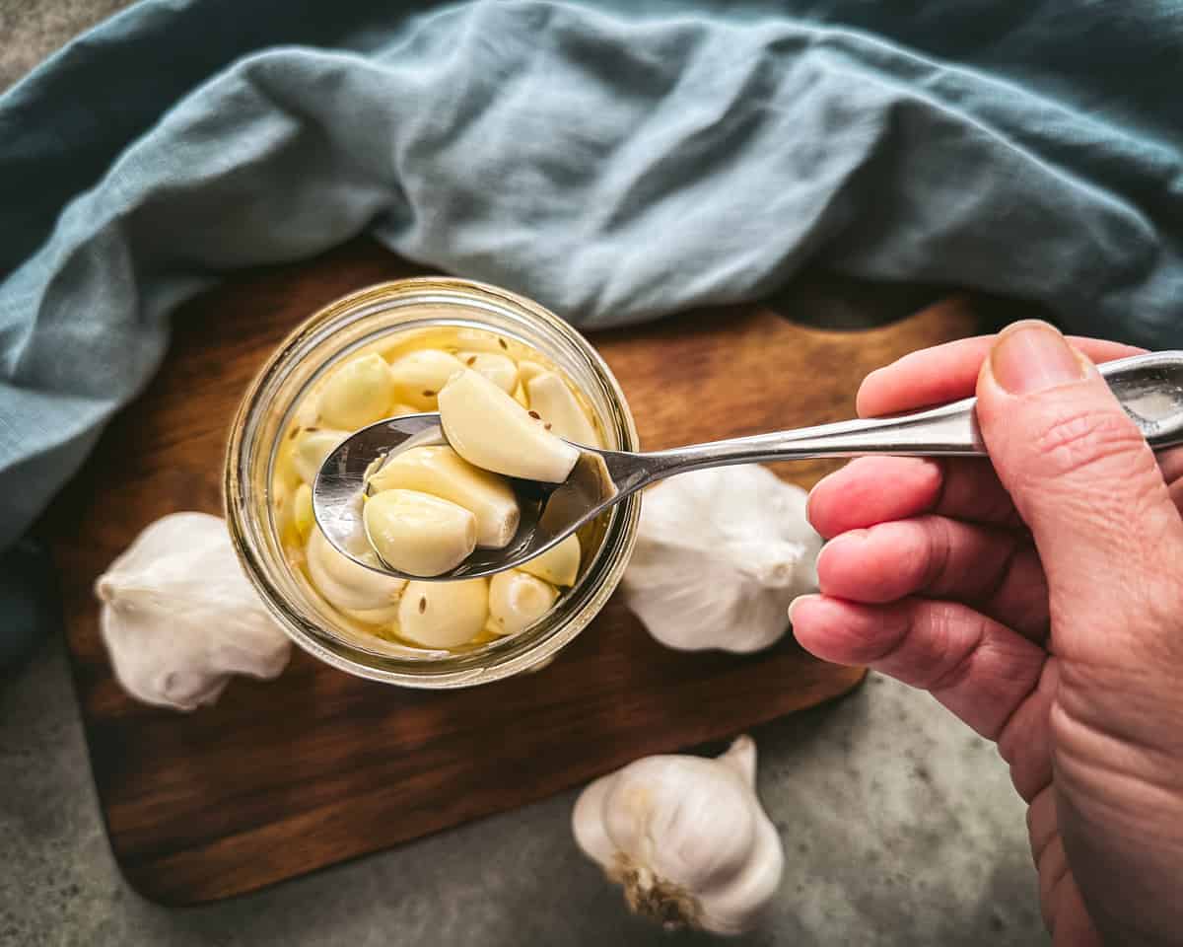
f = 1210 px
Operator: Check: the wooden cutting board nearer than 50 centimetres to camera?
a. No
b. Yes
Robot: b
Operator: Range to point 440,673?
a. 43.7 centimetres
b. 23.3 centimetres
Robot: b
Operator: From the camera's point of view, is the pickled garlic clove near 455,489 more than 52 centimetres away?
a. Yes
b. No
Robot: b
Operator: Depth reading at the glass jar?
a. 25.3 centimetres
b. 17.6 centimetres
Robot: a
Operator: Distance of the glass jar near 313,366 relative to point 440,673?
a. 3.4 centimetres
b. 7.1 centimetres
Robot: b
Operator: What's the range from the camera to point 131,729?
a. 28.7 centimetres
b. 54.8 centimetres
c. 104.7 centimetres
Robot: a
